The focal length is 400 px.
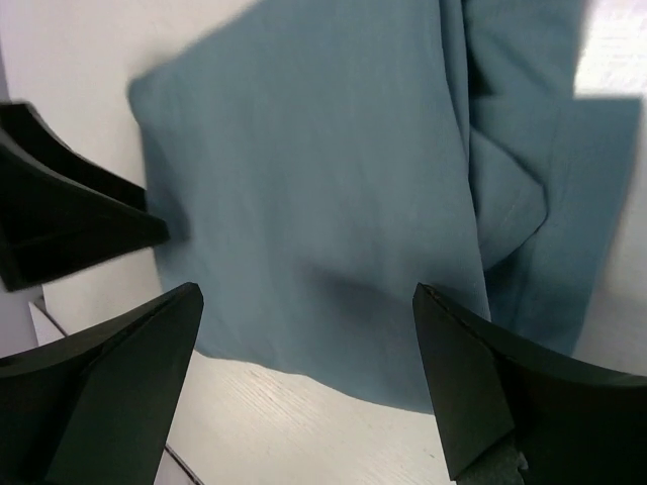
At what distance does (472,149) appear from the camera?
15.9 centimetres

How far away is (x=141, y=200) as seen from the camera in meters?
0.32

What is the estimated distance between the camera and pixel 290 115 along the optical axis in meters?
0.21

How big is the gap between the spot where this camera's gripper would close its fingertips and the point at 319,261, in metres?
0.06

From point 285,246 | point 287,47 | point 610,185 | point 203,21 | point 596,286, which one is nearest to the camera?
point 610,185

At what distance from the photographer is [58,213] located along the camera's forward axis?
0.22m

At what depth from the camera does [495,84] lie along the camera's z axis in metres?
0.16

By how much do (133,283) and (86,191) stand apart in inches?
10.04

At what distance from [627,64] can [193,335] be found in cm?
18.7

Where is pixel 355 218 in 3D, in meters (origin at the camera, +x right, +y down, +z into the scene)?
(0.015, -0.015, 0.194)

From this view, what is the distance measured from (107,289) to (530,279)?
504mm

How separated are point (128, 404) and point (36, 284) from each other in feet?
0.54

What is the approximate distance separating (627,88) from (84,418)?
197 millimetres

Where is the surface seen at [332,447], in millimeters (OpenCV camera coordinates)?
(6, 151, 299)

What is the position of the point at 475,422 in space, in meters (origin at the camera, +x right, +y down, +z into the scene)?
(0.035, 0.040, 0.091)

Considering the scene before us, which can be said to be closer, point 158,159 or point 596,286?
point 596,286

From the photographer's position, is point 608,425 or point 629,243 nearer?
point 608,425

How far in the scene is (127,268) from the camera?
1.485 feet

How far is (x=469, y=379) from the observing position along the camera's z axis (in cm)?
9.5

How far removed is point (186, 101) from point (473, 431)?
0.25 m

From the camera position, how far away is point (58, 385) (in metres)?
0.07

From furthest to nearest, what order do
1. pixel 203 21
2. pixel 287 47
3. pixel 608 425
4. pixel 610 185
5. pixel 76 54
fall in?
pixel 76 54 > pixel 203 21 > pixel 287 47 > pixel 610 185 > pixel 608 425

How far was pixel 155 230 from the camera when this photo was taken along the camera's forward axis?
243mm

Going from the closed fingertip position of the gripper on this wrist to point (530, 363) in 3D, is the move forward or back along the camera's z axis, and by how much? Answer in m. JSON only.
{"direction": "back", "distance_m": 0.073}

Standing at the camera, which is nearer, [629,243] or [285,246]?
[629,243]

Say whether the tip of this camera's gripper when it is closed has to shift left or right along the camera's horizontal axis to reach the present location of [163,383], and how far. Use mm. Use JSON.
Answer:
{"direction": "left", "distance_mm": 40}

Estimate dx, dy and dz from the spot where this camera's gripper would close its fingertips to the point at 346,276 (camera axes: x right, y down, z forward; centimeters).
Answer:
(1.8, -0.2, 5.4)
